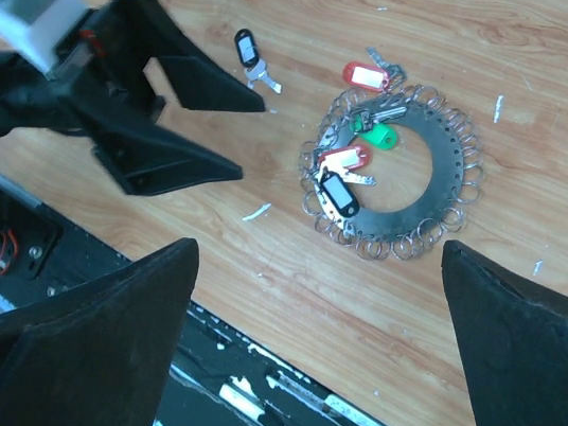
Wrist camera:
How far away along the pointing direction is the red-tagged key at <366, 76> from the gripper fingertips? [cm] 27.2 cm
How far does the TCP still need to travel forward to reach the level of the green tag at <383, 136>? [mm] 213 mm
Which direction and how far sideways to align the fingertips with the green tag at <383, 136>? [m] 0.051 m to the right
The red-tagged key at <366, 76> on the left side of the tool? no
